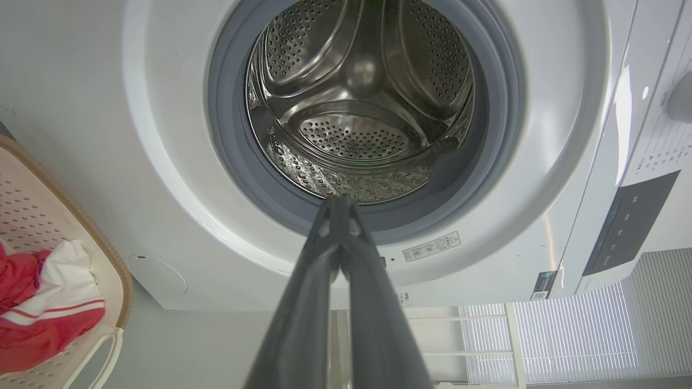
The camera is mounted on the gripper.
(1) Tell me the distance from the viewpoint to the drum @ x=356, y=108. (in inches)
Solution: 27 inches.
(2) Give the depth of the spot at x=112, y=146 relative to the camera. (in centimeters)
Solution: It's roughly 33 centimeters from the lens.
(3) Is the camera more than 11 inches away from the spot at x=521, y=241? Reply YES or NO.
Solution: YES
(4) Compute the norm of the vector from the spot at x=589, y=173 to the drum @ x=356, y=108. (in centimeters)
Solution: My estimate is 50 centimeters.
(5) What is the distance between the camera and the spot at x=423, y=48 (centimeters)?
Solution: It's about 58 centimeters away.
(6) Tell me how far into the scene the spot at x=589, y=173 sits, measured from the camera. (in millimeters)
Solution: Estimated at 289 millimeters.
